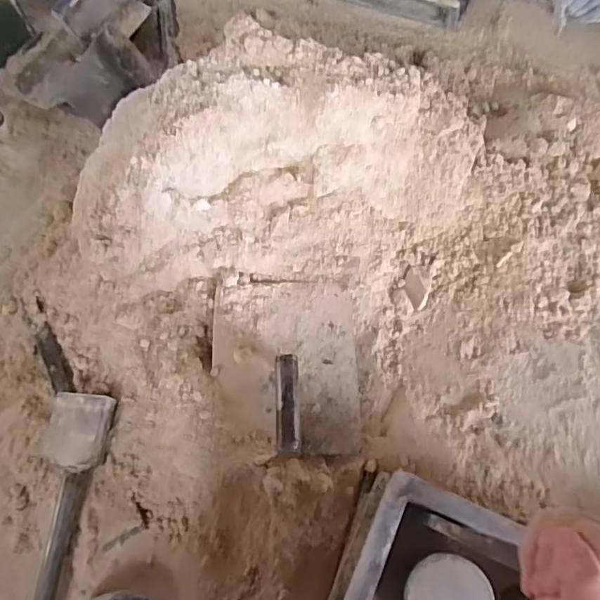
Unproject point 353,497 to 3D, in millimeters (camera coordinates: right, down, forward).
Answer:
(59, 216, 584)

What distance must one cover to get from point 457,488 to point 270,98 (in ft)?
1.51

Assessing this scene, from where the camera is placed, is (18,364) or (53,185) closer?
(18,364)

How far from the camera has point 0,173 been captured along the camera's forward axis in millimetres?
775

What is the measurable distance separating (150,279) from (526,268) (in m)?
0.47

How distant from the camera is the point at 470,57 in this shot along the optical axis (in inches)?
33.05

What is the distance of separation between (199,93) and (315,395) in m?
0.35

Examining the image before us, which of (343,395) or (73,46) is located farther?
(73,46)

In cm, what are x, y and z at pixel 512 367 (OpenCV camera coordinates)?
(26.1, 8.2, 65.3)

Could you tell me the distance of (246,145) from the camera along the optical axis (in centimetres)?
59.2

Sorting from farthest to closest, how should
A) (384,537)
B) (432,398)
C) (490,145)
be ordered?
(490,145)
(432,398)
(384,537)

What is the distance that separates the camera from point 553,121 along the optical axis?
767 mm

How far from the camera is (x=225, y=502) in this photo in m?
0.57

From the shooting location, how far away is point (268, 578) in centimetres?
55.6

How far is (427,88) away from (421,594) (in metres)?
0.53

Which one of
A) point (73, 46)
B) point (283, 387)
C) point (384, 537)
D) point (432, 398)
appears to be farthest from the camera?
point (73, 46)

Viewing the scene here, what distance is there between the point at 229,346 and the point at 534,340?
37.9 centimetres

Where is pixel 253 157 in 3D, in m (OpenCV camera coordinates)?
(-0.054, -0.164, 0.612)

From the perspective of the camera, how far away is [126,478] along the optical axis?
1.929ft

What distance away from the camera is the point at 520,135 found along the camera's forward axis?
0.73m

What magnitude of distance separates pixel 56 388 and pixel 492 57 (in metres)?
0.80

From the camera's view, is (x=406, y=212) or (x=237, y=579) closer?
(x=237, y=579)

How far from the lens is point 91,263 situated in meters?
0.62
